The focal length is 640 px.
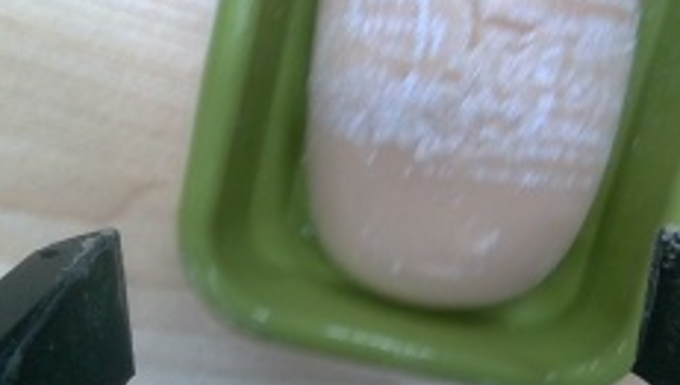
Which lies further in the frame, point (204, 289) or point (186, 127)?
point (186, 127)

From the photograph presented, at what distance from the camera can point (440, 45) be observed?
10.8cm

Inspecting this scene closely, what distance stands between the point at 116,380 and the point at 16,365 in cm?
2.9

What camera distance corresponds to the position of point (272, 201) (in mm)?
129

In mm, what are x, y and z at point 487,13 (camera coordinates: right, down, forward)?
(24, -29, 107)

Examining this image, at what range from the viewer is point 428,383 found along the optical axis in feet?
0.515

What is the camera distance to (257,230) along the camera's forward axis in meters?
0.126

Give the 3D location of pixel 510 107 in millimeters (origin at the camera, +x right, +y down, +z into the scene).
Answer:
(29, -14, 109)

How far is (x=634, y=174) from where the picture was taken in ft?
0.427

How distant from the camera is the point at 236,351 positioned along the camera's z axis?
0.502 ft

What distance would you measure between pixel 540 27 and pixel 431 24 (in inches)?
0.71

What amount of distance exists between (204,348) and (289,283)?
4.5 centimetres

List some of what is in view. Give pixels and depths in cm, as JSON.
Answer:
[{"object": "tray", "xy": [242, 201], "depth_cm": 12.2}]

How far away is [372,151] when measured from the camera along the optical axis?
0.113m

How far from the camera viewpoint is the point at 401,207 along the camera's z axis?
11.4 centimetres

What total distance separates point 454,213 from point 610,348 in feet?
0.128

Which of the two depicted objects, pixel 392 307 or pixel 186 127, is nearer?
pixel 392 307
